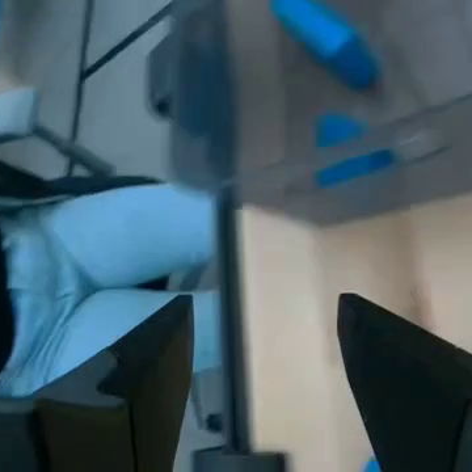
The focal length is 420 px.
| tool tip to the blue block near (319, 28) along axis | 12 centimetres |
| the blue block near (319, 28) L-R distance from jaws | Right 3 centimetres |
